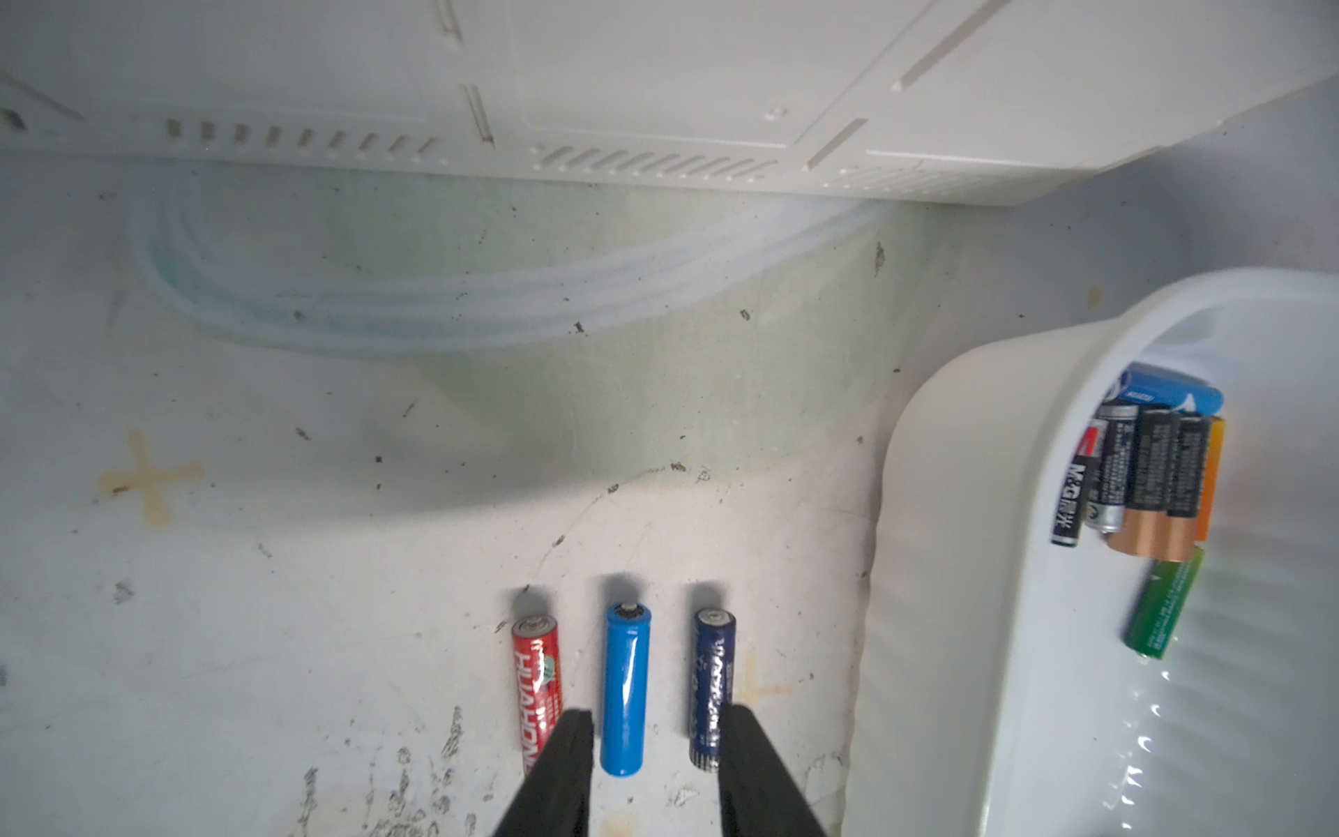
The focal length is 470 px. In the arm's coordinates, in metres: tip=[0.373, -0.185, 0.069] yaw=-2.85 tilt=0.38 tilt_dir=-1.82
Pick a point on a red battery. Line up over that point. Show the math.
Red battery: pixel (537, 629)
Spot straight below the gripper: (622, 586)
Error right in the picture: about -0.026 m
Error up in the picture: about -0.007 m
Picture right, in the arm's axes = (cos(yaw), sin(yaw)) = (cos(-2.85), sin(-2.85)) = (-0.958, -0.287)
Picture up, in the arm's axes = (-sin(yaw), cos(yaw)) = (0.287, -0.958)
Move = error right * picture right + error up * picture up = -0.026 * (-0.958, -0.287) + (-0.007) * (0.287, -0.958) = (0.023, 0.014) m
Goal = tip + move = (0.373, -0.185) + (0.023, 0.014) = (0.396, -0.171) m
Length of the move = sqrt(0.023^2 + 0.014^2) = 0.027 m
Lined up to begin with (within 0.02 m)? 0.027 >= 0.02, so no
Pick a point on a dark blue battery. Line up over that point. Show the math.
Dark blue battery: pixel (713, 658)
Spot straight below the gripper: (622, 586)
Error right in the picture: about 0.027 m
Error up in the picture: about -0.021 m
Picture right, in the arm's axes = (cos(yaw), sin(yaw)) = (cos(-2.85), sin(-2.85)) = (-0.958, -0.287)
Picture up, in the arm's axes = (-sin(yaw), cos(yaw)) = (0.287, -0.958)
Move = error right * picture right + error up * picture up = 0.027 * (-0.958, -0.287) + (-0.021) * (0.287, -0.958) = (-0.032, 0.012) m
Goal = tip + move = (0.373, -0.185) + (-0.032, 0.012) = (0.341, -0.173) m
Length of the move = sqrt((-0.032)^2 + 0.012^2) = 0.034 m
Lined up to begin with (within 0.02 m)? 0.034 >= 0.02, so no
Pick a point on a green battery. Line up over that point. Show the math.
Green battery: pixel (1151, 629)
Spot straight below the gripper: (622, 586)
Error right in the picture: about 0.199 m
Error up in the picture: about -0.028 m
Picture right, in the arm's axes = (cos(yaw), sin(yaw)) = (cos(-2.85), sin(-2.85)) = (-0.958, -0.287)
Picture up, in the arm's axes = (-sin(yaw), cos(yaw)) = (0.287, -0.958)
Move = error right * picture right + error up * picture up = 0.199 * (-0.958, -0.287) + (-0.028) * (0.287, -0.958) = (-0.199, -0.030) m
Goal = tip + move = (0.373, -0.185) + (-0.199, -0.030) = (0.174, -0.215) m
Length of the move = sqrt((-0.199)^2 + (-0.030)^2) = 0.201 m
Lined up to begin with (within 0.02 m)? 0.201 >= 0.02, so no
